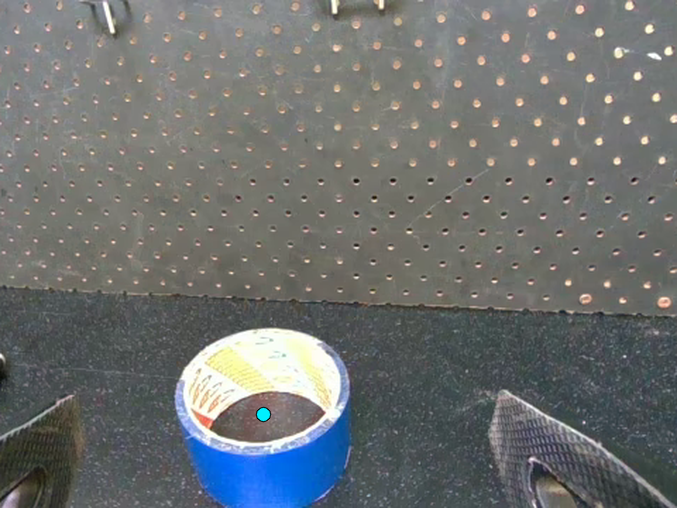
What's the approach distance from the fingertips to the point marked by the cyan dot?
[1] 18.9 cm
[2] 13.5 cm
2
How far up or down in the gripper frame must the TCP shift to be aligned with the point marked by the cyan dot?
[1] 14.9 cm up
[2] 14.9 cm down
2
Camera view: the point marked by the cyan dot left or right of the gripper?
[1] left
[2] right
1
